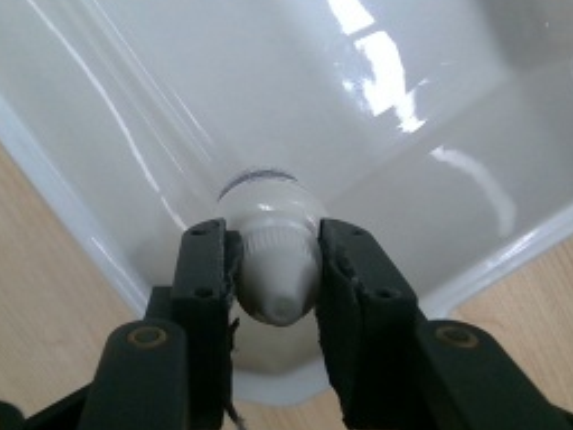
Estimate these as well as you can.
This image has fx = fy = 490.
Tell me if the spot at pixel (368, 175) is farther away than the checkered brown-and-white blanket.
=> No checkered brown-and-white blanket in view, so I can't say.
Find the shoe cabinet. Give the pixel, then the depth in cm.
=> I don't see the shoe cabinet anywhere in the frame.
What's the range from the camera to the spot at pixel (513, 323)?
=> approx. 23.8 cm
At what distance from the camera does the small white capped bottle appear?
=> approx. 9.6 cm
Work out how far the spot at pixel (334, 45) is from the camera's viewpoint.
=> approx. 21.5 cm
